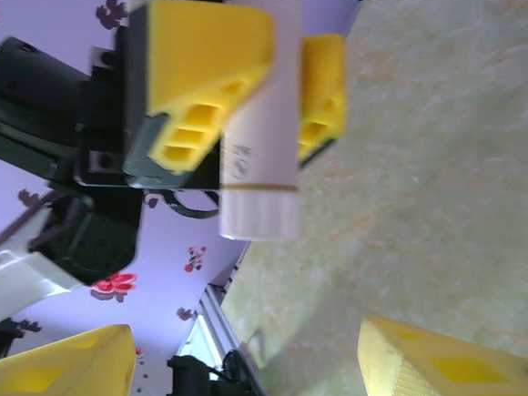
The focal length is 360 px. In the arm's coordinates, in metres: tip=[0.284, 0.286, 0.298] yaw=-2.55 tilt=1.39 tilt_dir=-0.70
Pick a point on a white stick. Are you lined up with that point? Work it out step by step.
White stick: at (259, 143)
Going straight down, the gripper lands: right of the picture
Error right in the picture ≈ 0.028 m (measured in the arm's xy plane; from this camera angle, the point appears left of the landing spot)
Error up in the picture ≈ 0.044 m
Picture right, in the arm's axes = (cos(yaw), sin(yaw)) = (cos(-2.55), sin(-2.55)) = (-0.830, -0.558)
Picture up, in the arm's axes = (-sin(yaw), cos(yaw)) = (0.558, -0.830)
Move = error right × picture right + error up × picture up = 0.028 × (-0.830, -0.558) + 0.044 × (0.558, -0.830) = (0.001, -0.052) m
Goal = tip + move = (0.284, 0.286) + (0.001, -0.052) = (0.285, 0.234) m
Distance to move = √(0.001² + (-0.052)²) = 0.052 m
Lined up (within 0.02 m)? 0.052 ≥ 0.02, so no
